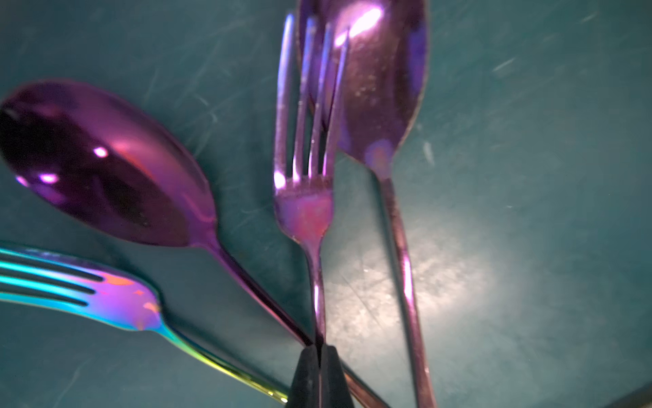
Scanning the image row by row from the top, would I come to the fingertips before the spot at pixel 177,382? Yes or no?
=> yes
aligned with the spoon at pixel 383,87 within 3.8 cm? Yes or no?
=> no
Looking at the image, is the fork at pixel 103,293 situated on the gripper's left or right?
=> left
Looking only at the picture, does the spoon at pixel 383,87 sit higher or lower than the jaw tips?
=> higher
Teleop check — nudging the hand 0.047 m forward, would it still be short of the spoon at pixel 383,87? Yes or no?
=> no
